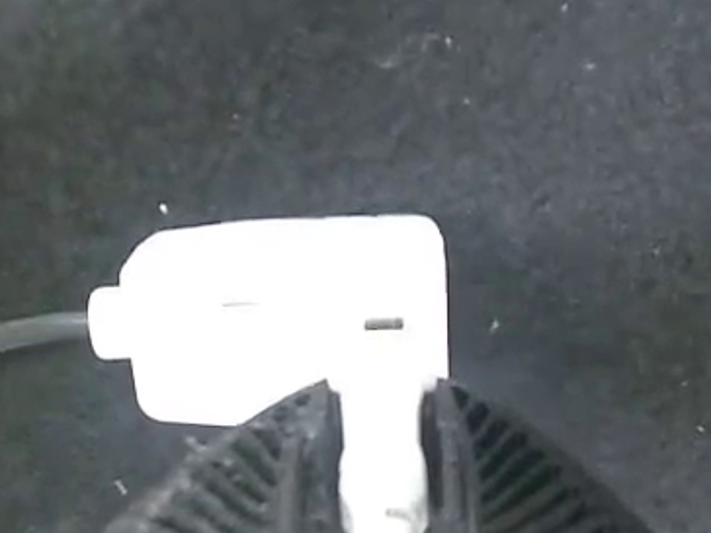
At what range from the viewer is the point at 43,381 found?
0.478 ft

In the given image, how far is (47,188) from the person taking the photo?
130 mm

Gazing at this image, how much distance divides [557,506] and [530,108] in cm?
5.1

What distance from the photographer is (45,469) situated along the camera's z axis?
153 millimetres

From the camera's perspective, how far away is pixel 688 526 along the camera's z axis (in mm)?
146

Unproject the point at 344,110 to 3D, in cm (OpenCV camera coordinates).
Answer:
(-0.1, -2.1, 12.0)

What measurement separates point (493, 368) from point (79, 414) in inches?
2.65

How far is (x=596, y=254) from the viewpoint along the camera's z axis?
4.89 inches

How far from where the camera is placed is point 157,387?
0.137 metres

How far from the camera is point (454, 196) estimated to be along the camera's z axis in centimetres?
12.4

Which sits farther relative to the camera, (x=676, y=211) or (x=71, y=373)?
(x=71, y=373)

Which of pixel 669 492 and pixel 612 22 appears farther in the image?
pixel 669 492

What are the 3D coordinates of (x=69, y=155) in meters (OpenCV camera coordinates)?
(-0.040, -0.015, 0.128)

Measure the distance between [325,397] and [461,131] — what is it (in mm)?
41

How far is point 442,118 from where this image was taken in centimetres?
11.9

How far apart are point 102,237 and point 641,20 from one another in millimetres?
81

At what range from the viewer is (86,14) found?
0.119 meters

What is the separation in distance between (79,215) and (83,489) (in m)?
0.051

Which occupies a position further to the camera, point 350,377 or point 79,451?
point 79,451

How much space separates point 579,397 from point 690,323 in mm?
21

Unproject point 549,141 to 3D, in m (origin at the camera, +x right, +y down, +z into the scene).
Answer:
(0.026, -0.017, 0.118)
